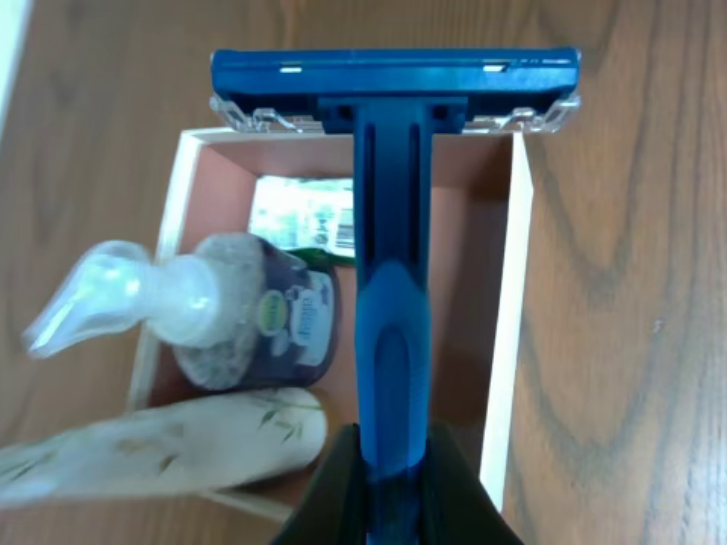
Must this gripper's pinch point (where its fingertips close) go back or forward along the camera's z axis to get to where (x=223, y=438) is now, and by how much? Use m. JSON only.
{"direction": "forward", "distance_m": 0.108}

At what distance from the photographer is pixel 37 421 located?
1.374 ft

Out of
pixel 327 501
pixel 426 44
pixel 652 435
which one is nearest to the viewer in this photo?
pixel 327 501

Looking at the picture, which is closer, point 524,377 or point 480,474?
point 480,474

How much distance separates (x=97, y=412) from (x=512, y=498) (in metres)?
0.320

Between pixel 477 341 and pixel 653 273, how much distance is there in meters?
0.103

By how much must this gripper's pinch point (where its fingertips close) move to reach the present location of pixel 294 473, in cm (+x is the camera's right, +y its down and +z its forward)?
(-4.0, 7.6, 17.6)

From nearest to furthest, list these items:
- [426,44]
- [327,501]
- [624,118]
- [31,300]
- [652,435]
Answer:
[327,501] → [652,435] → [624,118] → [426,44] → [31,300]

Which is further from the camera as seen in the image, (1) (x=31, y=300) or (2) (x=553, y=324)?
(1) (x=31, y=300)

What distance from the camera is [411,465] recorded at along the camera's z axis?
0.077 m

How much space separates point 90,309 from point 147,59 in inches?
13.72

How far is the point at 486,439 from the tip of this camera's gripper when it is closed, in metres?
0.123

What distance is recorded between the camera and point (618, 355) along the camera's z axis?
26.2 cm

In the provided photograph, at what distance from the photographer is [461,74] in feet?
0.226

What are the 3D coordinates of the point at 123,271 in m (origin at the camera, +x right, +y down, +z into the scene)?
(-0.093, 0.000, 0.193)

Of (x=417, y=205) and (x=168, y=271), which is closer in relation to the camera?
(x=417, y=205)

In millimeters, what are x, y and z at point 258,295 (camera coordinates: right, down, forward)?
(-51, 12, 243)

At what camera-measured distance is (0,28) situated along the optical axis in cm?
51.4

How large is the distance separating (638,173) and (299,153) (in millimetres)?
196

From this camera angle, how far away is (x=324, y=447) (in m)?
0.291

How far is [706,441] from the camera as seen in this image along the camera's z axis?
239 mm

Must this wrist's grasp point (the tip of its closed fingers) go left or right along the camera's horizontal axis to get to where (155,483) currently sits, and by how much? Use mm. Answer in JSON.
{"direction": "left", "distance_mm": 71}

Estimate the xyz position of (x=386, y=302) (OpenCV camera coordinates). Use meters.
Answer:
(0.004, 0.004, 0.073)

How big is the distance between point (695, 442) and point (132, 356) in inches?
15.05

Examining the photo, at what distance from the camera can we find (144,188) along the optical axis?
0.423 m

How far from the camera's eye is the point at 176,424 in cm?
18.9

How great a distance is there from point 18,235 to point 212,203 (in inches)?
11.23
